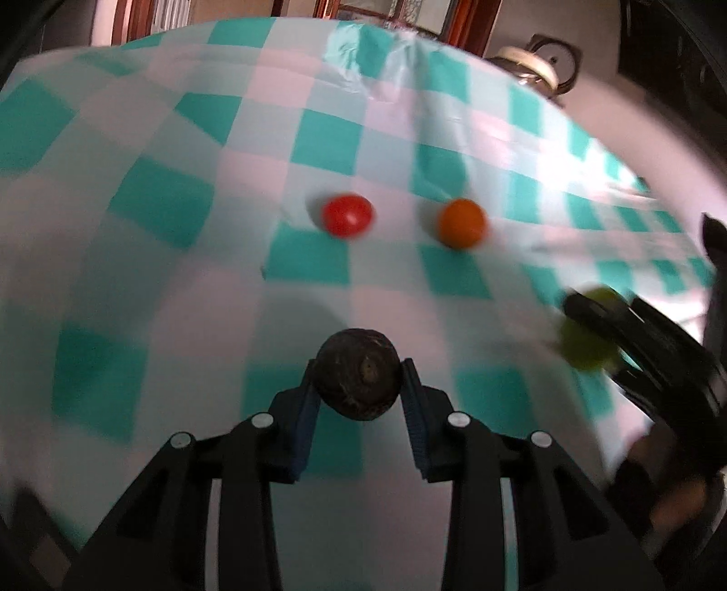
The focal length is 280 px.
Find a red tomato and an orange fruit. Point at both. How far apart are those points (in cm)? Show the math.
Red tomato: at (346, 215), depth ≈ 18.7 cm
Orange fruit: at (461, 223), depth ≈ 20.6 cm
Difference across the image ≈ 8.9 cm
Depth difference = 20.6 − 18.7 = 1.9 cm
Distance = √(difference across the image² + depth difference²) = √(8.9² + 1.9²) = 9.1 cm
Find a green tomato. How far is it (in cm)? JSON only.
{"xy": [586, 346], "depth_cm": 14.4}
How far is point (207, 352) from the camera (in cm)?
12.3
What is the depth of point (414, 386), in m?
0.09
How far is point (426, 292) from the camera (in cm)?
18.4
